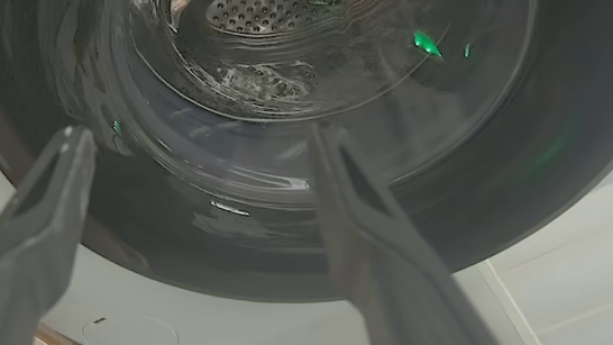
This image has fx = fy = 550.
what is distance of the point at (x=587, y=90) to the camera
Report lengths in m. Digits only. 0.431
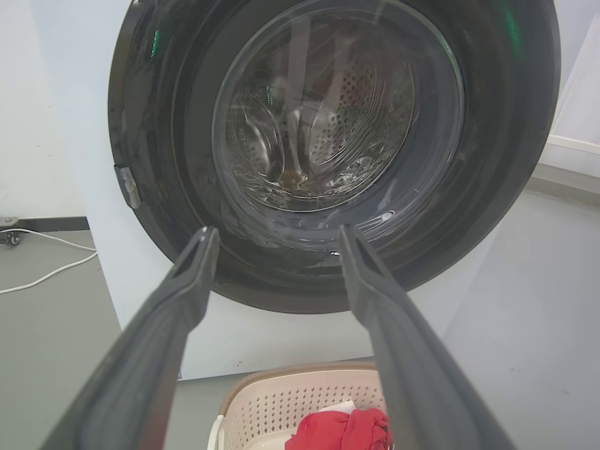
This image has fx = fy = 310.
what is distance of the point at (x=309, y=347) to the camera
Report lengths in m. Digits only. 0.598
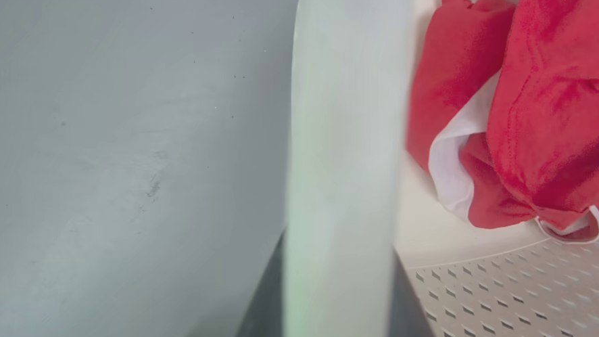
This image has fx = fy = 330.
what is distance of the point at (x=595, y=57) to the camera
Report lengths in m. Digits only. 0.146
